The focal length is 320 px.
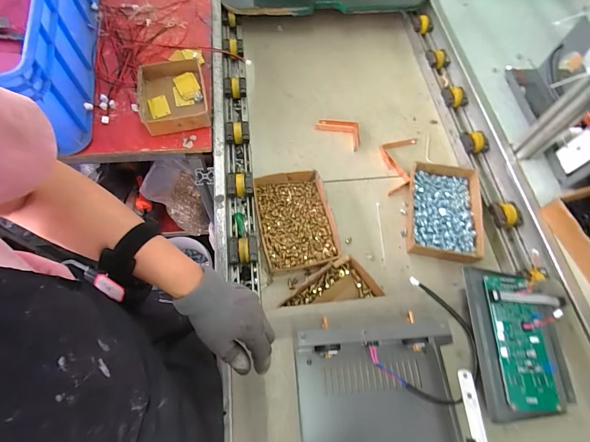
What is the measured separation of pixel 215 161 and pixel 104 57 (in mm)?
426

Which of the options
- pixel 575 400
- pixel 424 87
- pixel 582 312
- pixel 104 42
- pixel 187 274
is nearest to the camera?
pixel 187 274

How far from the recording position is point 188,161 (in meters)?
0.910

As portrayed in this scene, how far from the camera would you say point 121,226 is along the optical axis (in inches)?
13.32

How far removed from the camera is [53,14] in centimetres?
61.5

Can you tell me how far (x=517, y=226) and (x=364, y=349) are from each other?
0.442 m

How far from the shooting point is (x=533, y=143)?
67.8cm

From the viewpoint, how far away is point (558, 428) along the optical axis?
504 millimetres

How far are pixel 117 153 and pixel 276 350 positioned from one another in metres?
0.527

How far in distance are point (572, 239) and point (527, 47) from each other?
2.404 feet

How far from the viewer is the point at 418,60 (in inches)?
37.36

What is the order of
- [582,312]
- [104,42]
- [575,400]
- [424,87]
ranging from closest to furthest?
[575,400] < [582,312] < [104,42] < [424,87]

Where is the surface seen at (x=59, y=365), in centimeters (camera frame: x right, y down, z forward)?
(-11.4, 7.0, 15.6)

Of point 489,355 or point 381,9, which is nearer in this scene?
point 489,355

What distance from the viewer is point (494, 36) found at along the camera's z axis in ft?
3.312

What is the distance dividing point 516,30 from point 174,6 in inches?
39.87

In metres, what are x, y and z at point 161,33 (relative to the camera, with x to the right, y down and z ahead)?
(-0.349, -0.490, 0.849)

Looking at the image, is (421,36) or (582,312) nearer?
(582,312)

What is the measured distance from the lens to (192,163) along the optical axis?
2.996ft

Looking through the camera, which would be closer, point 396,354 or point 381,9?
point 396,354

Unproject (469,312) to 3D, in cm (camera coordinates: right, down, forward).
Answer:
(30.1, 15.9, 56.1)

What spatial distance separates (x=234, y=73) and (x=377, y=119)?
1.345 feet

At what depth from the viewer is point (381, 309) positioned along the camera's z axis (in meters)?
0.558
